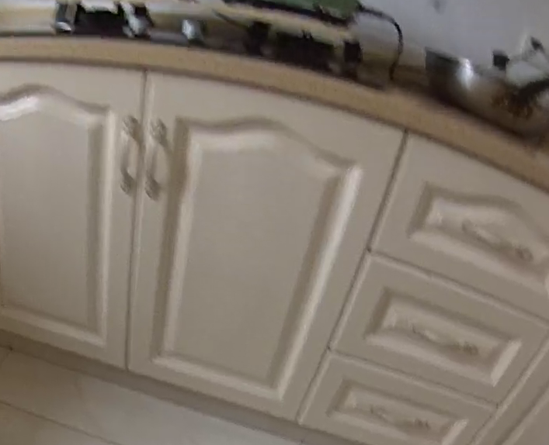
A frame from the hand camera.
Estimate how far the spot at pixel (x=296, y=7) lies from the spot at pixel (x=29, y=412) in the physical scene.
approximately 94.1 cm
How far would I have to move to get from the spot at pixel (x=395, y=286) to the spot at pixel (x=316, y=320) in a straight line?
approximately 14.9 cm
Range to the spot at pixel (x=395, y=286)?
approximately 76.2 cm
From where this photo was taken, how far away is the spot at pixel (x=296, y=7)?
approximately 71.9 cm
